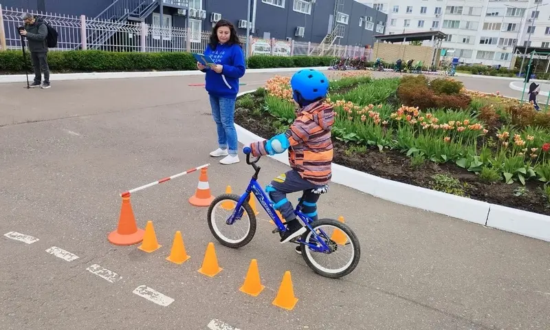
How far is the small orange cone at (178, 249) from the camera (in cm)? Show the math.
Edge pixels: (179, 231), (169, 261)
Actual span ≈ 28.2 cm
Span in pixels = sqrt((179 - 169)^2 + (261 - 231)^2) = 32 px
Focal length ≈ 390 px
Distance = focal length * actual span / span in pixels = 390 * 28.2 / 32 = 343.7 cm
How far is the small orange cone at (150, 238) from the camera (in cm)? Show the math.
Edge pixels: (152, 221), (142, 250)
Actual span ≈ 28.2 cm
Span in pixels = sqrt((152 - 142)^2 + (250 - 221)^2) = 31 px
Distance = focal length * actual span / span in pixels = 390 * 28.2 / 31 = 354.8 cm
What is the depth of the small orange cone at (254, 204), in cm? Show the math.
Edge pixels: (251, 193), (256, 215)
Actual span ≈ 26.4 cm
Span in pixels = sqrt((256 - 251)^2 + (215 - 193)^2) = 23 px
Distance = focal length * actual span / span in pixels = 390 * 26.4 / 23 = 447.7 cm
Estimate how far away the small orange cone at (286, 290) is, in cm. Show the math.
Edge pixels: (289, 271), (275, 306)
Actual span ≈ 28.3 cm
Span in pixels = sqrt((289 - 275)^2 + (306 - 271)^2) = 38 px
Distance = focal length * actual span / span in pixels = 390 * 28.3 / 38 = 290.4 cm
